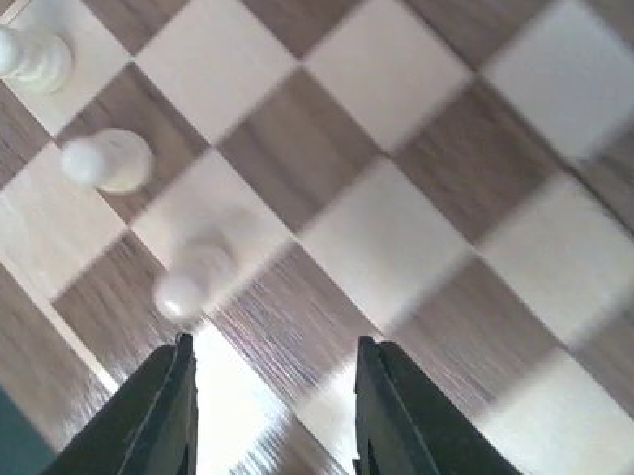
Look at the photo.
L/R of the pale pawn seen at column 205, row 266 w.r.t. gripper:
left
fingertips to the pale pawn seen at column 205, row 266 along approach axis:
0.058 metres
